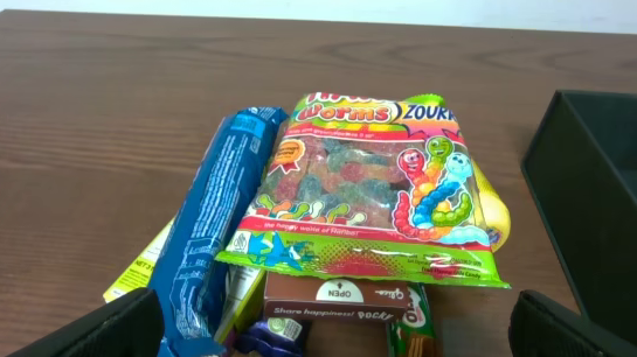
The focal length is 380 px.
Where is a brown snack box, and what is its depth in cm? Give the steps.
Location: (300, 298)
Edges: (264, 294), (408, 304)
Apparent span = √((408 − 264)² + (304 − 294)²) = 144 px
Actual span ≈ 7.4 cm
Depth = focal length × actual span ÷ apparent span = 380 × 7.4 ÷ 144 = 19.5 cm
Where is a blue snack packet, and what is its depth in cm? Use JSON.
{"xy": [188, 278], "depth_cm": 18.3}
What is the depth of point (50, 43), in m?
0.512
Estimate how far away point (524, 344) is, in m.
0.089
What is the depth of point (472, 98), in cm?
42.7
